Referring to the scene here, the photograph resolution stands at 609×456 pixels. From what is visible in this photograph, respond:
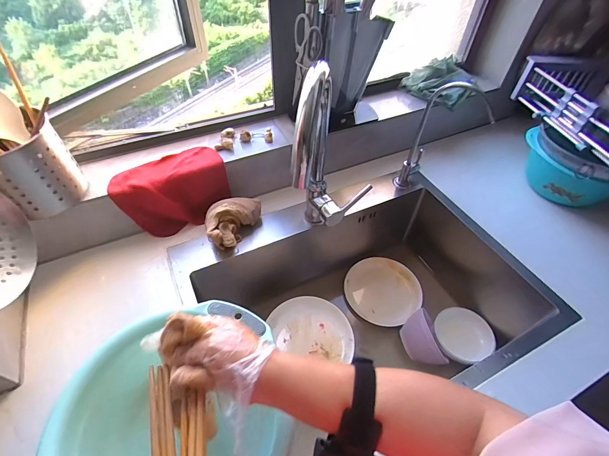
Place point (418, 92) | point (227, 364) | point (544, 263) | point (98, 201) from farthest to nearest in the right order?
point (544, 263), point (418, 92), point (98, 201), point (227, 364)

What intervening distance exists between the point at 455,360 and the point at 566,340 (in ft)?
2.282

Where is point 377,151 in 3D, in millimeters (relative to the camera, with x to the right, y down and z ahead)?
(175, -183, 769)

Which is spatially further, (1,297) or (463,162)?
(463,162)

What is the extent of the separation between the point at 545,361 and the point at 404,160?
1.028m

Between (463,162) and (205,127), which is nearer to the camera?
(205,127)

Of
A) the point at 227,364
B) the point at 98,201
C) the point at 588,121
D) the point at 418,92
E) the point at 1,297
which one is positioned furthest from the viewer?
the point at 418,92

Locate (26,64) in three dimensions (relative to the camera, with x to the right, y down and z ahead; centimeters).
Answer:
(-49.4, -29.1, 57.4)

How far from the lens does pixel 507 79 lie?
2.712ft

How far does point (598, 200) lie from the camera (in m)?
0.673

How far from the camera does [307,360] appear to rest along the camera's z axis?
0.323 meters

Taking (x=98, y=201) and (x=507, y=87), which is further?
(x=507, y=87)

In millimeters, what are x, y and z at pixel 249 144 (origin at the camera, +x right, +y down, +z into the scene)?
(-114, -174, 667)

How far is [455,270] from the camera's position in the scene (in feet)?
2.662

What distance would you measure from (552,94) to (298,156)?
0.702m

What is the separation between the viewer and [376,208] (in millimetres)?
823

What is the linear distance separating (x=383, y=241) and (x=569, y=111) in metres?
0.487

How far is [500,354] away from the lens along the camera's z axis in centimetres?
50.9

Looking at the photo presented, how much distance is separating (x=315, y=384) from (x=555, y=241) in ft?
2.752

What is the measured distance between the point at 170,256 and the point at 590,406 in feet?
2.809

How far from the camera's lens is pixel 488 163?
38.80 inches

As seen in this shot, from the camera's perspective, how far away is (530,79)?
2.528ft

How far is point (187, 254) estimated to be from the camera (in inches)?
24.61
